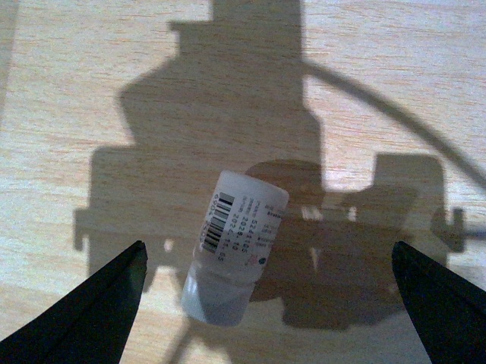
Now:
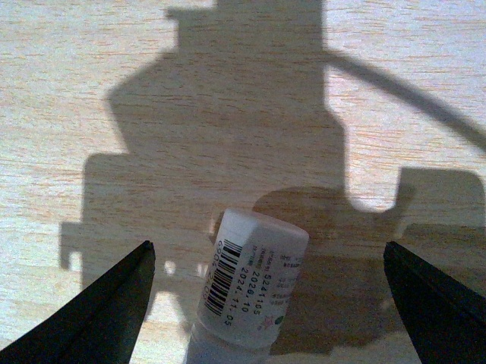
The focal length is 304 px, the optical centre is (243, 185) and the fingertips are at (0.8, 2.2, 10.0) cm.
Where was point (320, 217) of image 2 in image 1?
[301, 184]
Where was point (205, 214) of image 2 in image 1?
[203, 180]
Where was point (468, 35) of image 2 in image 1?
[424, 41]
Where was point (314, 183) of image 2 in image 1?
[295, 156]
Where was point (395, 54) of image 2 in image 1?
[365, 53]
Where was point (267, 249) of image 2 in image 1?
[254, 199]
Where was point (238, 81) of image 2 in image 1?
[235, 69]
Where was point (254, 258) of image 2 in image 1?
[244, 206]
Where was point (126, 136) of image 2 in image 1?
[136, 112]
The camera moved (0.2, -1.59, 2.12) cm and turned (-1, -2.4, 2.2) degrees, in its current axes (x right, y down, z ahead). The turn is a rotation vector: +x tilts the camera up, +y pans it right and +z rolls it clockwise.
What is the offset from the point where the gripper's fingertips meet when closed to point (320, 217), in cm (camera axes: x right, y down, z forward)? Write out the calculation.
Match in image 1: (301, 184)
Lens distortion: small
Without the rotation = (301, 184) rotated by (1, 2.4, -2.2) degrees = (314, 176)
Disparity in y = 176 - 217 = -41 px
Pixels from centre = 176 - 185 = -9 px
Depth = (focal length × move down - pixels from centre × move ahead) / disparity = (304 × (-1.59) - (-9) × 2.12) / (-41) = (-483.36 - (-19.08)) / (-41) = -464.28 / (-41) = 11.3 cm
Right of the camera = (x - centre x) × depth / focal length = (320 - 243) × 11.3 / 304 = 2.9 cm
Down from the camera = (y - centre y) × depth / focal length = (217 - 185) × 11.3 / 304 = 1.2 cm
From the fingertips = (right, down, depth) - fingertips = (2.9, 1.2, 11.3) - (0.8, 2.2, 10.0) = (2.1, -1.0, 1.3) cm
If I closed now, would that point be between the fingertips? no
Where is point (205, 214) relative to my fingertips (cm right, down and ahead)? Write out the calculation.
Match in image 1: (203, 180)
Lens distortion: small
Without the rotation = (203, 180) rotated by (1, 2.4, -2.2) degrees = (216, 176)
Disparity in y = 176 - 214 = -38 px
Pixels from centre = 176 - 185 = -9 px
Depth = (focal length × move down - pixels from centre × move ahead) / disparity = (304 × (-1.59) - (-9) × 2.12) / (-38) = (-483.36 - (-19.08)) / (-38) = -464.28 / (-38) = 12.2 cm
Right of the camera = (x - centre x) × depth / focal length = (205 - 243) × 12.2 / 304 = -1.5 cm
Down from the camera = (y - centre y) × depth / focal length = (214 - 185) × 12.2 / 304 = 1.2 cm
From the fingertips = (right, down, depth) - fingertips = (-1.5, 1.2, 12.2) - (0.8, 2.2, 10.0) = (-2.3, -1.0, 2.2) cm
If I closed now, would that point be between the fingertips? no
